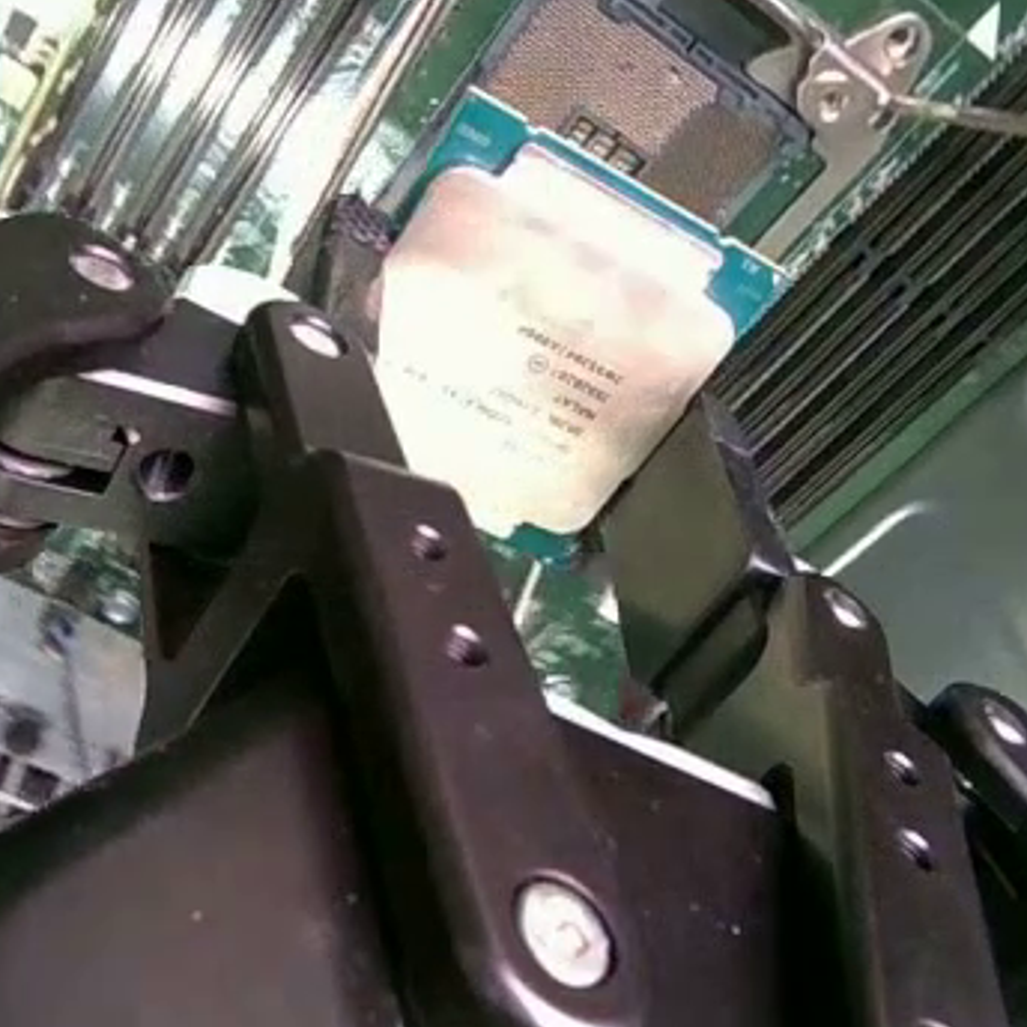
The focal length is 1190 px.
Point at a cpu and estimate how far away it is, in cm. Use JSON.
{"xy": [565, 347], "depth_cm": 14.4}
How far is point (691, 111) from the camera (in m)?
0.19
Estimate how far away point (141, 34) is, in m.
0.18
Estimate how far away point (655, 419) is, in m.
0.15
